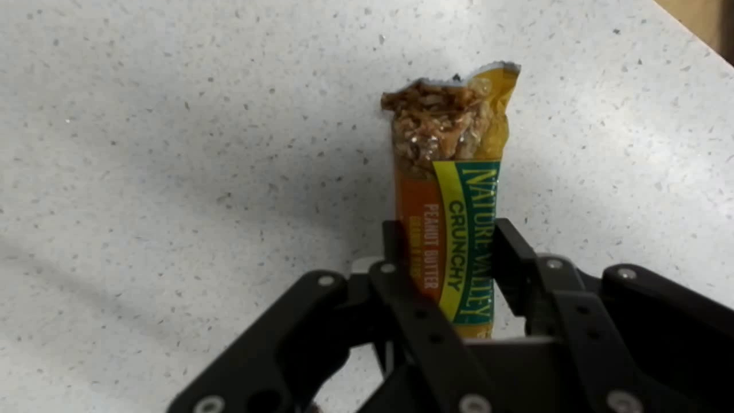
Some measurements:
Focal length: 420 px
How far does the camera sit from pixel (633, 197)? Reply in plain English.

Roughly 19.0 centimetres from the viewpoint.

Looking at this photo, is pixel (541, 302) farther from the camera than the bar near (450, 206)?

No.

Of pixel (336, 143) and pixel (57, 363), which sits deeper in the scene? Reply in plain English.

That's pixel (57, 363).

